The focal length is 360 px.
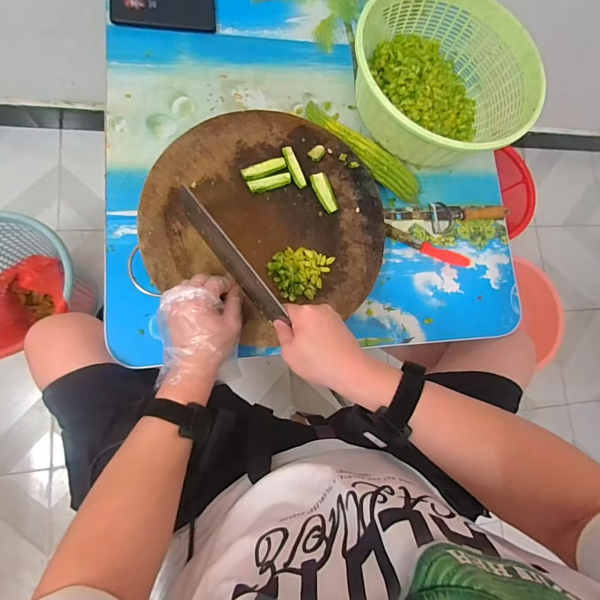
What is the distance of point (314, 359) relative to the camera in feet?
1.184

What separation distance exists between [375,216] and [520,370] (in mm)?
359

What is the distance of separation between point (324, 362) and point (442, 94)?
48.4 cm

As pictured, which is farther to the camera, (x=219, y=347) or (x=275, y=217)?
(x=275, y=217)

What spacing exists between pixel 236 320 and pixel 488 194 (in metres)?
0.507

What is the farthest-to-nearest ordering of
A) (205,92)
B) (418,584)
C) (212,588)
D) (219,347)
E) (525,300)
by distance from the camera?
(525,300) → (205,92) → (219,347) → (212,588) → (418,584)

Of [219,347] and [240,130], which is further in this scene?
[240,130]

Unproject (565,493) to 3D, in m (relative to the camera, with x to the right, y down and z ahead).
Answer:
(0.204, 0.149, 0.284)

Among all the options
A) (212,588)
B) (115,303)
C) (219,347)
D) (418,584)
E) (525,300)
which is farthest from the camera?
(525,300)

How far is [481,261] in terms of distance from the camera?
61.6 centimetres

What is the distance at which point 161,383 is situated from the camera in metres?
0.399

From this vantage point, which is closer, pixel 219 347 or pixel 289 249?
pixel 219 347

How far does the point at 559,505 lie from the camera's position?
287mm

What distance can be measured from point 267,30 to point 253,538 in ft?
2.362

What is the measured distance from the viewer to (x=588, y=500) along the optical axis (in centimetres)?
27.9

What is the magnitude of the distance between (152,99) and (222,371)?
2.125 ft

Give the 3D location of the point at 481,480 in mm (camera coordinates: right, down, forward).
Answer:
(155, 153, 313)

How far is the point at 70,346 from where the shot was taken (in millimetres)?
451

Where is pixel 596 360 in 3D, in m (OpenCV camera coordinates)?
(0.929, 0.188, 1.146)

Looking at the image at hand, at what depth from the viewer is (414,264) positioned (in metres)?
0.588

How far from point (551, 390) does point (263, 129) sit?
1139mm

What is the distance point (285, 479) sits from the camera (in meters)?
0.369

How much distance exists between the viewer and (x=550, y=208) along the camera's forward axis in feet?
4.020
